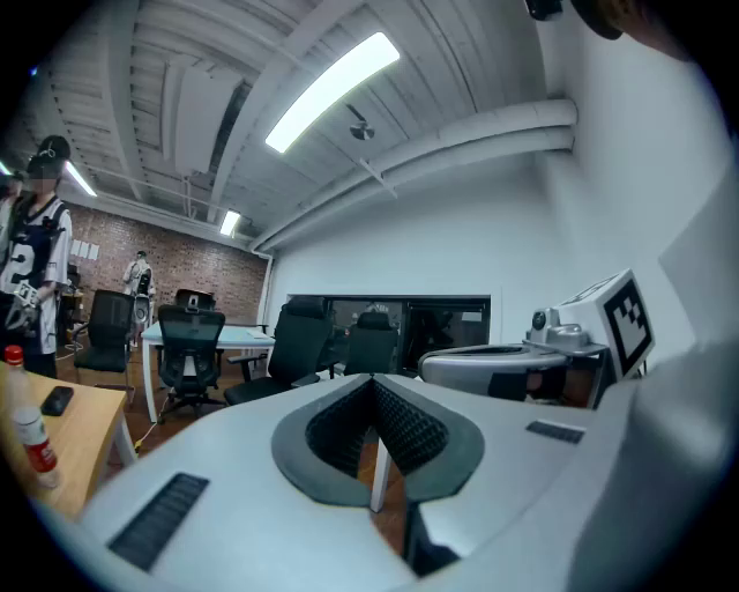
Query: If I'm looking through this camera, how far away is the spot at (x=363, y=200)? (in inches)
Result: From the lens, the spot at (x=363, y=200) is about 88.5in away.
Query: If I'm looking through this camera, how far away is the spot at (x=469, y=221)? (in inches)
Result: From the lens, the spot at (x=469, y=221) is about 59.3in away.
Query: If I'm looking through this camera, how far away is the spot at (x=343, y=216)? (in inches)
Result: From the lens, the spot at (x=343, y=216) is about 104.6in away.
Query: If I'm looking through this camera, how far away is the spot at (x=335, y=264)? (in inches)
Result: From the lens, the spot at (x=335, y=264) is about 100.1in away.
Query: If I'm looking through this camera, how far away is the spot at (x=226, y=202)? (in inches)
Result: From the lens, the spot at (x=226, y=202) is about 95.0in away.
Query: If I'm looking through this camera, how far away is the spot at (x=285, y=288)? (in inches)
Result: From the lens, the spot at (x=285, y=288) is about 132.5in away.
